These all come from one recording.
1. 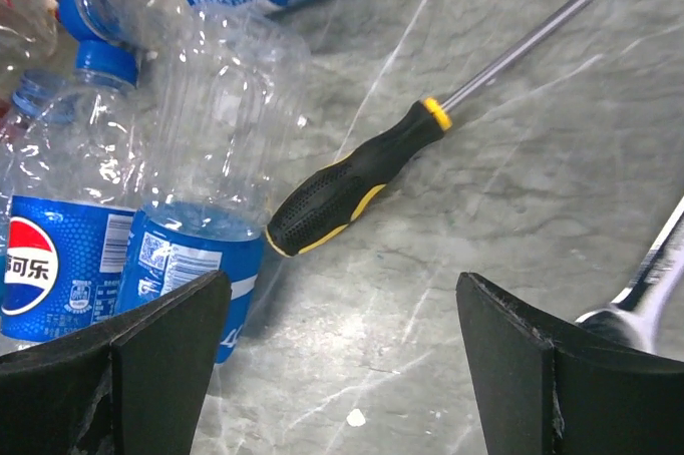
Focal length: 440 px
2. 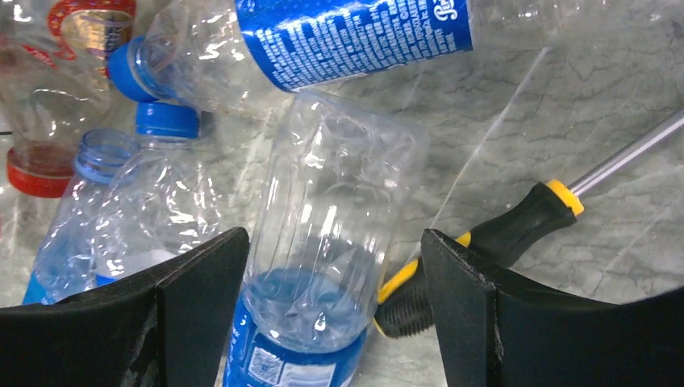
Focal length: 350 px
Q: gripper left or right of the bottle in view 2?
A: right
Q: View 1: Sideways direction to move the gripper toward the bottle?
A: left
